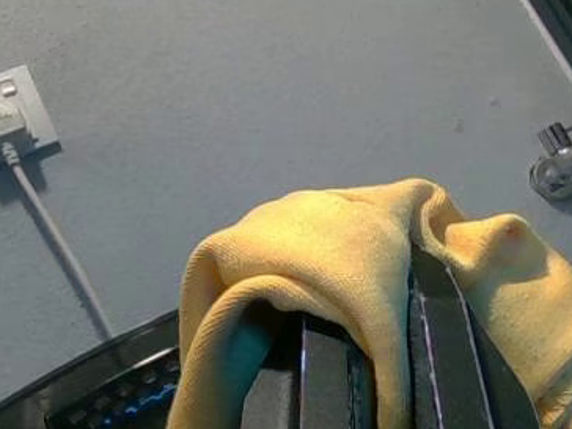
<question>Which sits in front relative to the camera, the spot at (420, 343) or the spot at (319, 82)? Answer in a sentence.</question>
<answer>The spot at (420, 343) is closest.</answer>
<question>Of the two, the spot at (16, 13) and the spot at (421, 286), which is closest to the camera? Tell me briefly.</question>
<answer>Going with the spot at (421, 286).</answer>
<question>Distance of the spot at (266, 382) from the lens? Answer in a sentence.</question>
<answer>Its depth is about 7.6cm.</answer>
<question>I'd like the distance from the camera to the spot at (274, 418). Tell me briefly.</question>
<answer>Close to 7.1cm.</answer>
<question>How far back from the lens is the spot at (407, 66)? Tell me briefly.</question>
<answer>71.5cm or so.</answer>
<question>Based on this photo, what's the distance between the spot at (420, 343) and the spot at (274, 418)? Tell me briefly.</question>
<answer>Just about 2.0cm.</answer>
